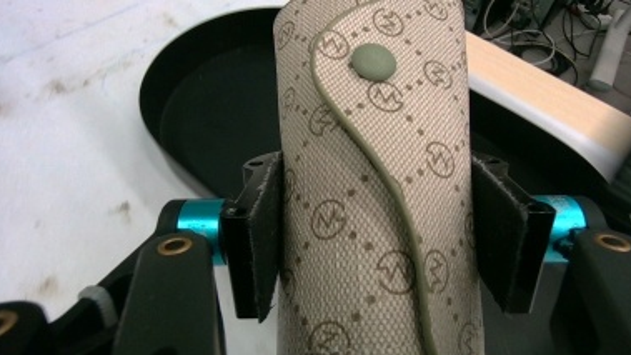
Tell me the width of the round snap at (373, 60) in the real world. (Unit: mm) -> 11 millimetres
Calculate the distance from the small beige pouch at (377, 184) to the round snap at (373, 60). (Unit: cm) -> 3.1 centimetres
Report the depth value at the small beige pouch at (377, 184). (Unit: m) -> 0.088 metres
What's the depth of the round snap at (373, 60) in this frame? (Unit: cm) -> 9.0 centimetres
